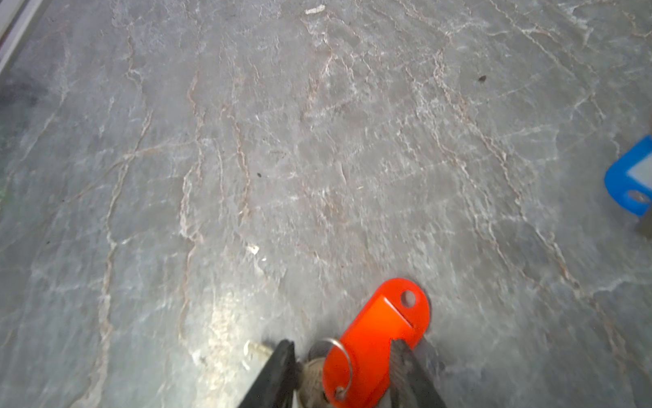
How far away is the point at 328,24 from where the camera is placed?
182 millimetres

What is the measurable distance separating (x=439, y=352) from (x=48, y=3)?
389 mm

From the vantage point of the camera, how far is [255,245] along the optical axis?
5.01 inches

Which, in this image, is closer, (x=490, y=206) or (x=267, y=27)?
(x=490, y=206)

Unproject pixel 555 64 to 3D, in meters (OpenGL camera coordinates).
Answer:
(0.125, 0.071, -0.141)

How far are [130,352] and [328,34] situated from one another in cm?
19.0

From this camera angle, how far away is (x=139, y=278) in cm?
13.0

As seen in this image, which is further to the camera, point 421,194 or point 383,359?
point 421,194

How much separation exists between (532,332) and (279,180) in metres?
0.120

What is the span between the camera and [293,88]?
0.163m

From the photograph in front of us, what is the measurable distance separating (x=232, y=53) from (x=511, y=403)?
0.727ft

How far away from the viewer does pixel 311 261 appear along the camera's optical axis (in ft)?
0.394

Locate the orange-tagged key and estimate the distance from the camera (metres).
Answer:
(313, 386), 0.100 metres

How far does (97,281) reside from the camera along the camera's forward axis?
13.3 centimetres

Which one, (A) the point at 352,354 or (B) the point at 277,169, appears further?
(B) the point at 277,169

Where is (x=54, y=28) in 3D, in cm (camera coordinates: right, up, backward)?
(-21.8, 13.2, -23.0)

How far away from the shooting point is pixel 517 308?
100 mm

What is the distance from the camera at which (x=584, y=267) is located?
10.2 centimetres
